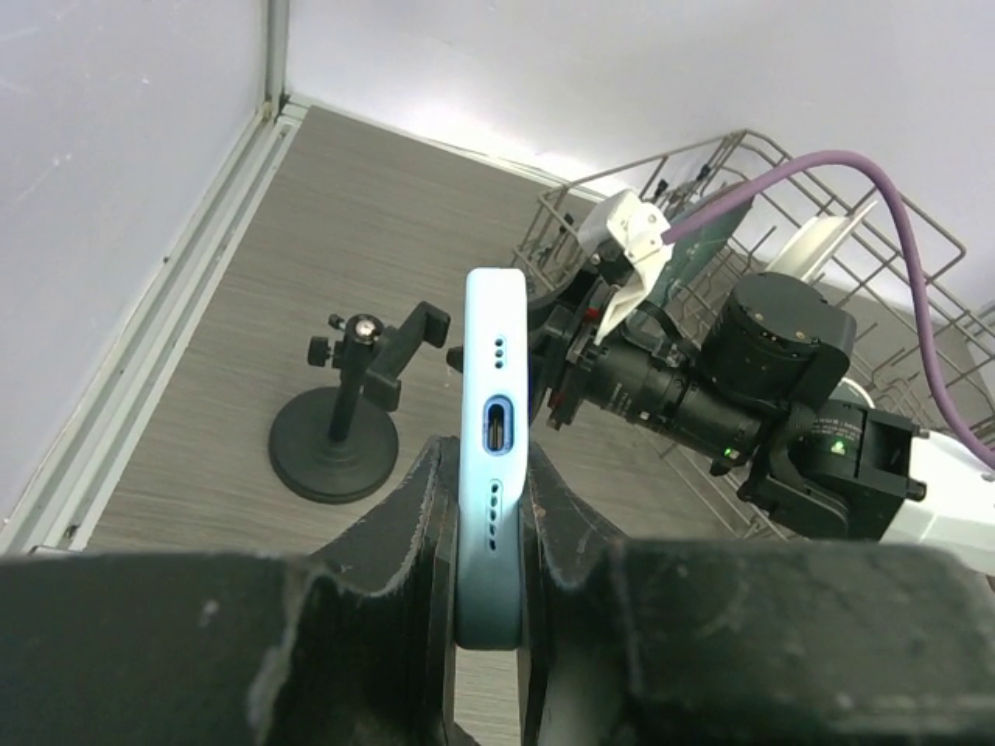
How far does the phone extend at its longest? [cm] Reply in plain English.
Roughly 7.0 cm.
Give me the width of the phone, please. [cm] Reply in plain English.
Roughly 1.1 cm.
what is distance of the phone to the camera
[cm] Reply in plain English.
I'd say 11.5 cm.
